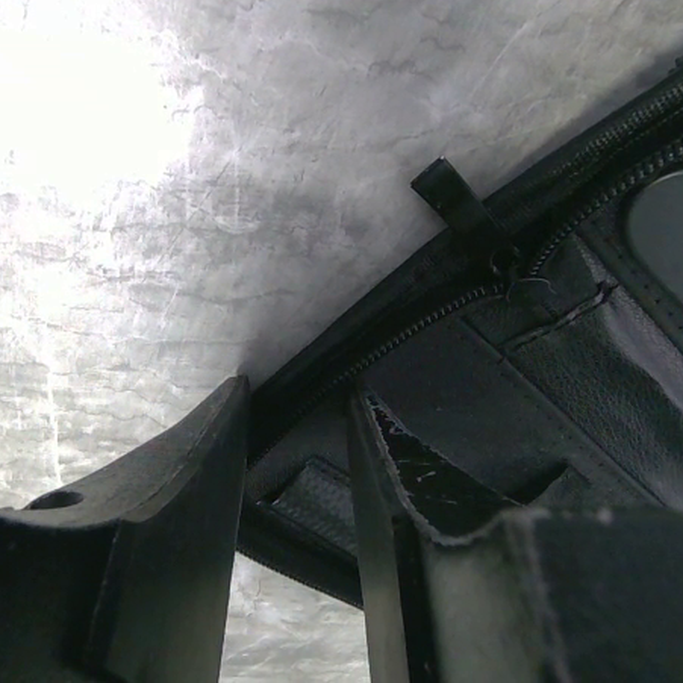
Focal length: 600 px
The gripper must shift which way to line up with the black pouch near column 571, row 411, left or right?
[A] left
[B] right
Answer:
B
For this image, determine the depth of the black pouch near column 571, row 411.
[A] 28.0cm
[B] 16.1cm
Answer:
B
